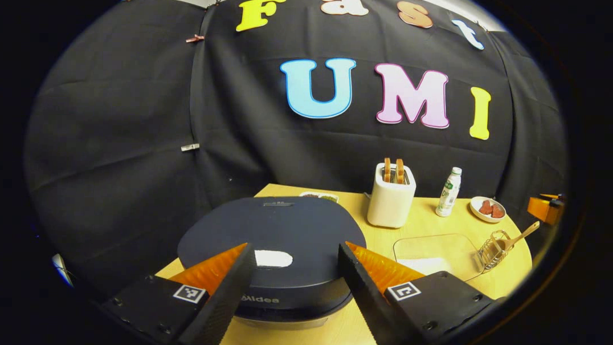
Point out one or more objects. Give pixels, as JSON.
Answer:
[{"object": "wire chopstick holder", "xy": [491, 250]}]

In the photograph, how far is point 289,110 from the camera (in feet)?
2.44

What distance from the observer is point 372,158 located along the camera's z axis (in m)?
0.75

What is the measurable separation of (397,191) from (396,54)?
2.197 ft

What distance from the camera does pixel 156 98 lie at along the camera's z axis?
1.794 ft

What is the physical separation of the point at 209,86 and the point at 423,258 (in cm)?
118.1

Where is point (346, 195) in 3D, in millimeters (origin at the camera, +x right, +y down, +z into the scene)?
(171, 110, 752)

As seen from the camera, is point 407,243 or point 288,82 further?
point 288,82

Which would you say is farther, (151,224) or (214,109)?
(214,109)

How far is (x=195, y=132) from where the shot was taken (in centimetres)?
80.8

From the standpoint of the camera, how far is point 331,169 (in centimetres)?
80.0

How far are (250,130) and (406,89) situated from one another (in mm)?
729

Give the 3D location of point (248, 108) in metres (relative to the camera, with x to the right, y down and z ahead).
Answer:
(-0.260, -0.329, 0.750)

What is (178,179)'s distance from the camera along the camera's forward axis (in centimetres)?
74.9

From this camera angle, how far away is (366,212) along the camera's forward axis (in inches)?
24.18

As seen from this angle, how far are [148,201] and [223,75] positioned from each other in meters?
0.77

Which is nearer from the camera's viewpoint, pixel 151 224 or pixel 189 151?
pixel 151 224

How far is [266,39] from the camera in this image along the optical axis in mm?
629
